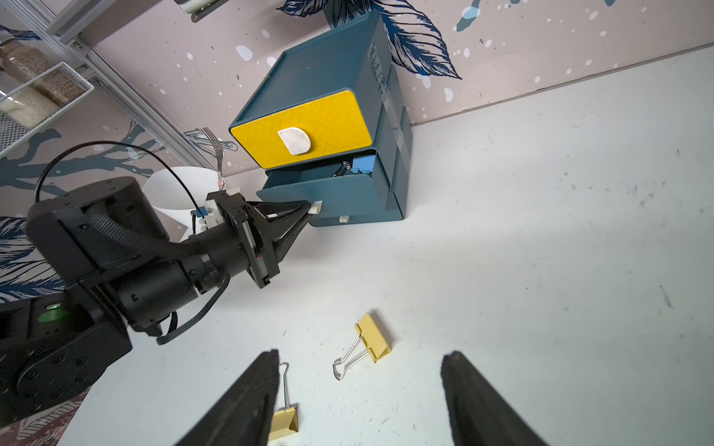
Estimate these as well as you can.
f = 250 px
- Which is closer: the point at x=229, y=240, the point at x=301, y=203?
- The point at x=229, y=240.
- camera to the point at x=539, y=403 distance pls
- It's 241 mm away.
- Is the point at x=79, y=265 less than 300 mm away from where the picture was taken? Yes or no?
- yes
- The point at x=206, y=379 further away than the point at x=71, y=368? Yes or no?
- yes
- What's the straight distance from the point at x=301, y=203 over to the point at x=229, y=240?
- Approximately 91 mm.
